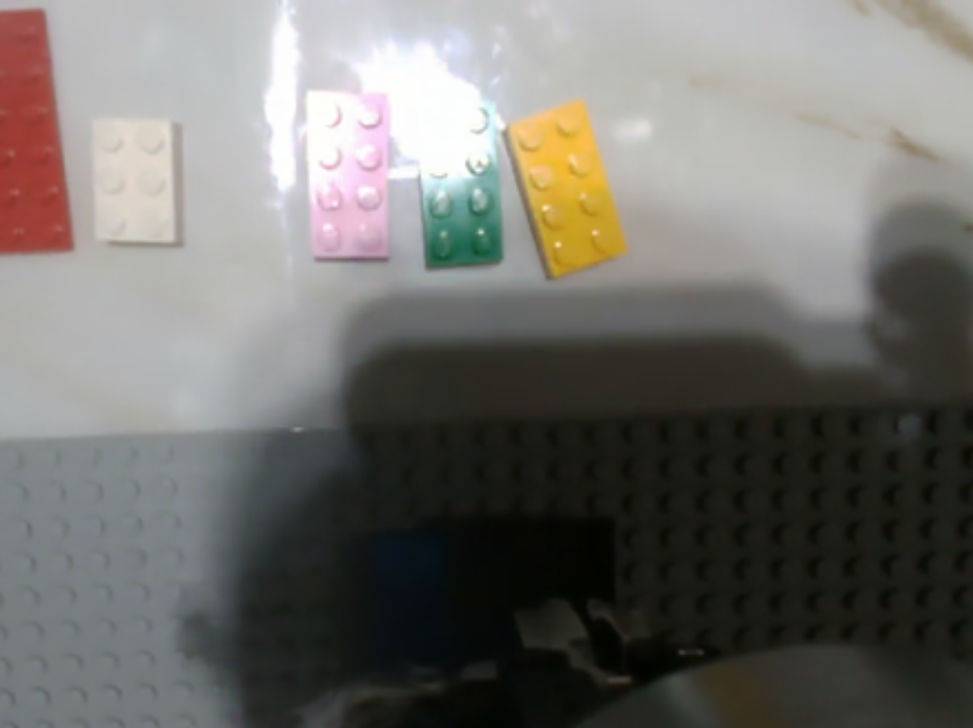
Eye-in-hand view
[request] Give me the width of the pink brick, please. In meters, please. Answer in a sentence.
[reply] My estimate is 0.015m.
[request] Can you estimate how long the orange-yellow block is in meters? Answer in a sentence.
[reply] I'd guess 0.032m.
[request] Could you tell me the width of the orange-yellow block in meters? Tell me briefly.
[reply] About 0.016m, judging by the image.
